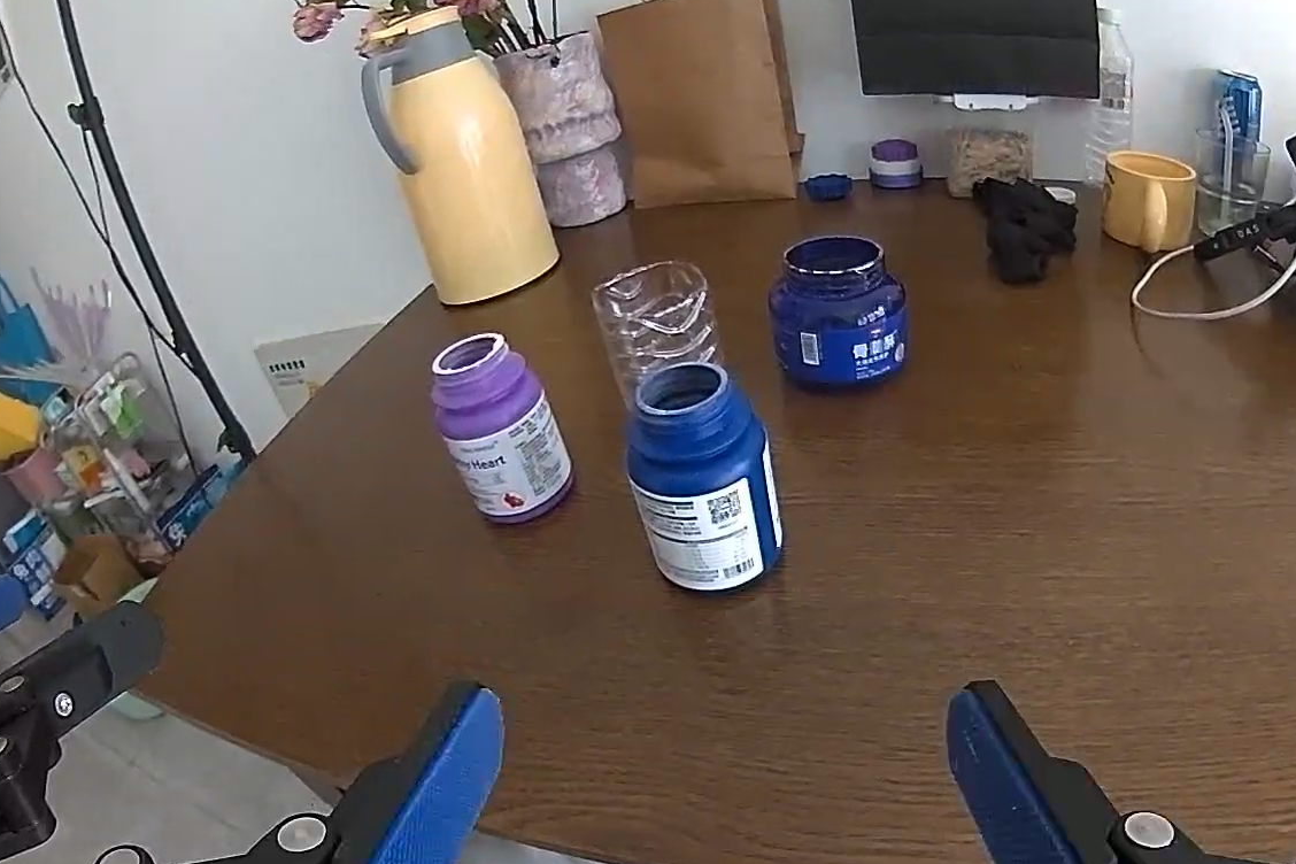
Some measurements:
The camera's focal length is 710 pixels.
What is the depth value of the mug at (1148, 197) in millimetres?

Roughly 508 mm from the viewpoint.

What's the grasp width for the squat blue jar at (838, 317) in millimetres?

83 mm or so.

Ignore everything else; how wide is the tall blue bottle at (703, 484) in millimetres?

Approximately 62 mm.

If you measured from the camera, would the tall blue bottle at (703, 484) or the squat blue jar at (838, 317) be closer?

It looks like the tall blue bottle is nearer.

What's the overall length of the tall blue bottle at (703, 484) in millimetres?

108 mm or so.

